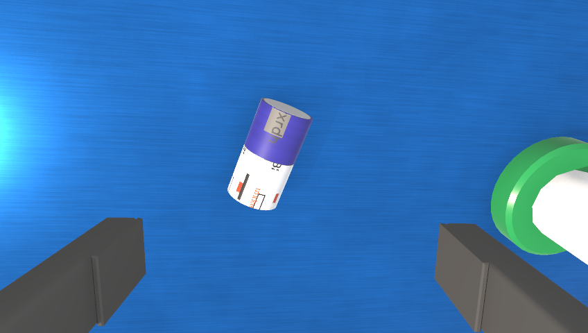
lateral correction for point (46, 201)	left
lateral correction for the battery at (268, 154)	left
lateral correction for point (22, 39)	left
